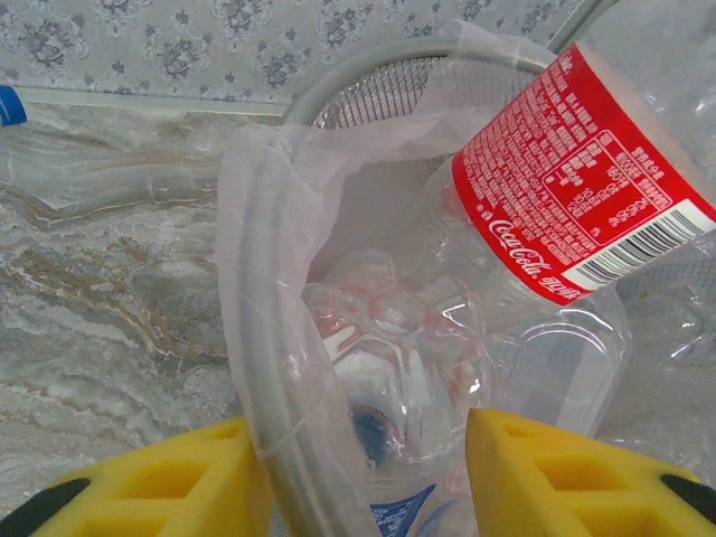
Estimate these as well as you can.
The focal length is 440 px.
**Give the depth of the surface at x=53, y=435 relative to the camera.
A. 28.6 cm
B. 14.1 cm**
A

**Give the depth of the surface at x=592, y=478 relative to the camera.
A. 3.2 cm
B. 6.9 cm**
B

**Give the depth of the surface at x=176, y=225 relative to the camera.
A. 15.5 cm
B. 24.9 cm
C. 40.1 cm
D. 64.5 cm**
C

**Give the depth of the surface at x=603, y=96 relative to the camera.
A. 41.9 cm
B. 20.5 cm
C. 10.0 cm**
C

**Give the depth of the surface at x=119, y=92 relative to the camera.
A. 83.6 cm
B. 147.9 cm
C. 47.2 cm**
C

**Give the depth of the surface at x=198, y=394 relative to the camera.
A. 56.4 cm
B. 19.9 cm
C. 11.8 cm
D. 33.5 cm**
D

